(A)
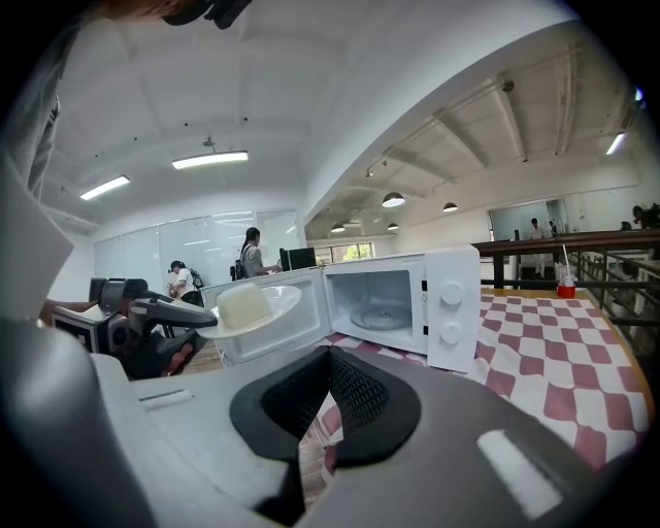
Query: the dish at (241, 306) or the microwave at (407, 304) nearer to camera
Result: The dish is closer.
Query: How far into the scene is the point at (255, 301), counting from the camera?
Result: About 18.3cm from the camera.
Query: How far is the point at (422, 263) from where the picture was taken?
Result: Maybe 29.7cm.
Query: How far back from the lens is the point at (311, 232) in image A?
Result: That's 490.8cm.
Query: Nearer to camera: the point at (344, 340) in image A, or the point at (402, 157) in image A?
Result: The point at (344, 340) in image A sits closer.
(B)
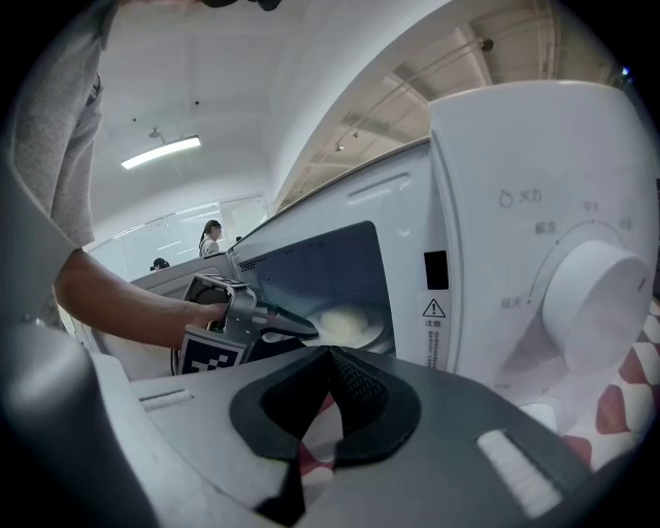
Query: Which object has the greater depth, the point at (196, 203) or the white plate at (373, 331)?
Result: Farther: the point at (196, 203)
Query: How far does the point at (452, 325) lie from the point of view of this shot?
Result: Maybe 6.6cm.
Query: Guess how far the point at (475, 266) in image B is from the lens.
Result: The point at (475, 266) in image B sits about 4.4cm away.
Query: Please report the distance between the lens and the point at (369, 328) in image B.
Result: The camera is 23.9cm from the point at (369, 328) in image B.
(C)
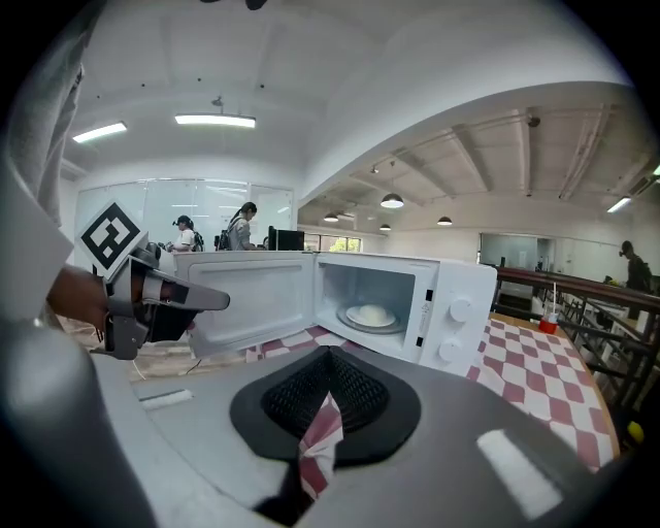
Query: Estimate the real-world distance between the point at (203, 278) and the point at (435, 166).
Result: Best guess: 521.1cm.
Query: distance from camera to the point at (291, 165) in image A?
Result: Depth: 329.4cm.
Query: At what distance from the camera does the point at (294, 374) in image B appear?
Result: Looks like 7.0cm.
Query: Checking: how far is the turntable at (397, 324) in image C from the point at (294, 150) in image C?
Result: I'd say 392.4cm.
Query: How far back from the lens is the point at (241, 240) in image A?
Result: 303.6cm.
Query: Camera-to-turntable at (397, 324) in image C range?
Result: 43.0cm, roughly.
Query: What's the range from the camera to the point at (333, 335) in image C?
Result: Roughly 46.3cm.
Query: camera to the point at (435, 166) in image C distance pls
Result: Depth: 336.3cm.
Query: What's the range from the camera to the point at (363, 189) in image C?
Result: Depth: 471.0cm.
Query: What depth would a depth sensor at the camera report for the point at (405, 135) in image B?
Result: Approximately 330.2cm.
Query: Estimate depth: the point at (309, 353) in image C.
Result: The camera is 8.9cm from the point at (309, 353) in image C.
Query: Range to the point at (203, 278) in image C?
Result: About 28.0cm.
